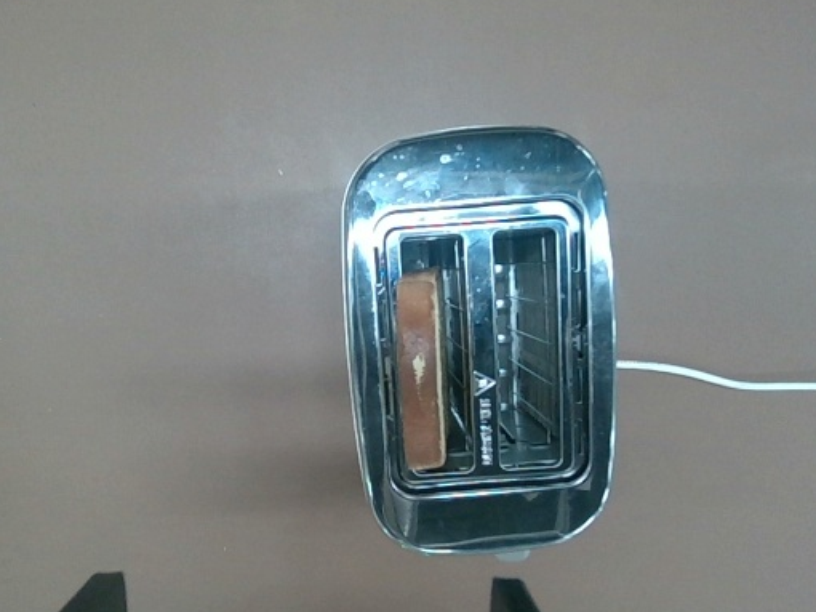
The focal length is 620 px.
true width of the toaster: 15.5 centimetres
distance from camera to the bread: 31.2 centimetres
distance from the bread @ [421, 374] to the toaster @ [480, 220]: 10.0 centimetres
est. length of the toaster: 24.8 centimetres
